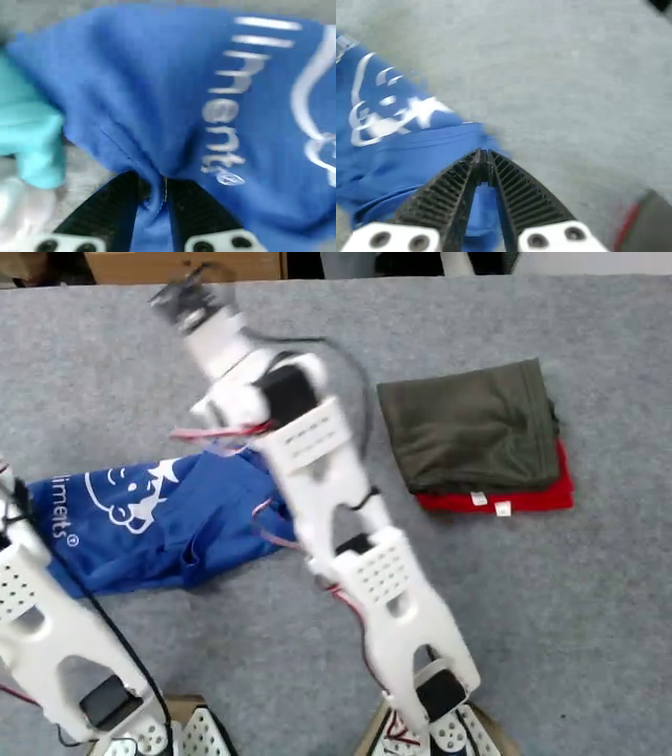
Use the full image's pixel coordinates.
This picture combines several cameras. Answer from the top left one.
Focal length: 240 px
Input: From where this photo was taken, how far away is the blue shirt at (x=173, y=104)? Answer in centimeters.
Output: 10.1 centimeters
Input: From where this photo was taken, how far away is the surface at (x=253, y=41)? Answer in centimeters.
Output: 9.1 centimeters
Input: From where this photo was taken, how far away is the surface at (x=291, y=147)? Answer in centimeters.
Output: 11.4 centimeters
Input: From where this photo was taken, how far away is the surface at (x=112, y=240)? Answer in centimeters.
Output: 7.6 centimeters
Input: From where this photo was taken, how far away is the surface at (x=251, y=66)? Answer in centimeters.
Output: 9.7 centimeters
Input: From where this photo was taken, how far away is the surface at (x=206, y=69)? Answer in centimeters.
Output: 9.5 centimeters
